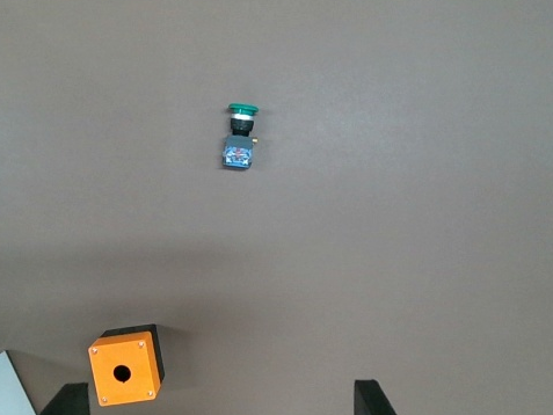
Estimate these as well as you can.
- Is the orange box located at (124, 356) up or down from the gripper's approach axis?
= down
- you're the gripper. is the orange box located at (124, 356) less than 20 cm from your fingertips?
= no
